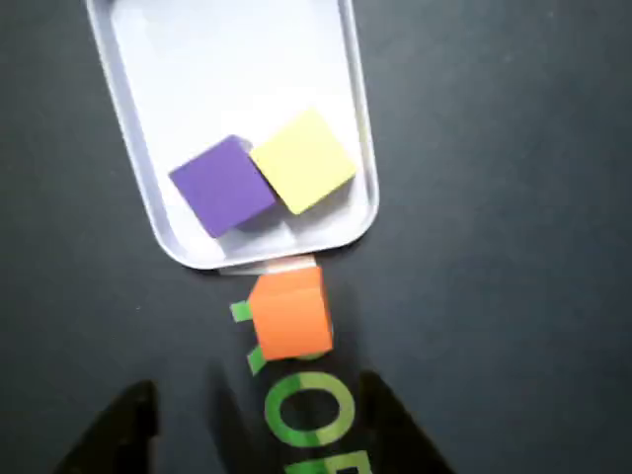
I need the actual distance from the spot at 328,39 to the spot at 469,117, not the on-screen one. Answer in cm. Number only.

9.1

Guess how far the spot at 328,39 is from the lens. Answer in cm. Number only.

19.3

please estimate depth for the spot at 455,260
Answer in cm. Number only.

20.9

